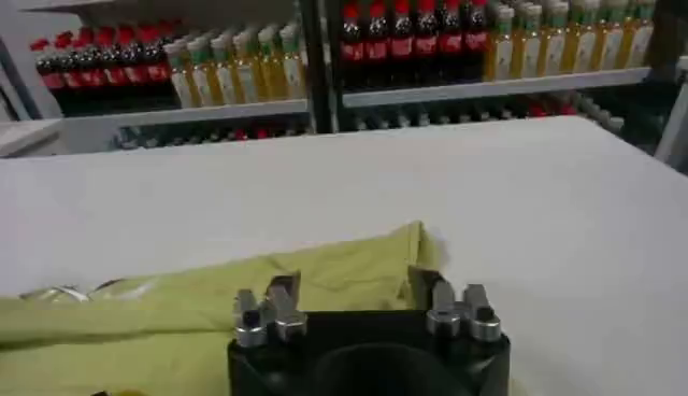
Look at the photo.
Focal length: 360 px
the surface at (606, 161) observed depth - 461 millimetres.
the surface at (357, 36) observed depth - 1013 millimetres.
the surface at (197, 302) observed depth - 301 millimetres.
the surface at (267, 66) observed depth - 1073 millimetres.
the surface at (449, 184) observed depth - 450 millimetres.
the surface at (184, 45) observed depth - 1085 millimetres.
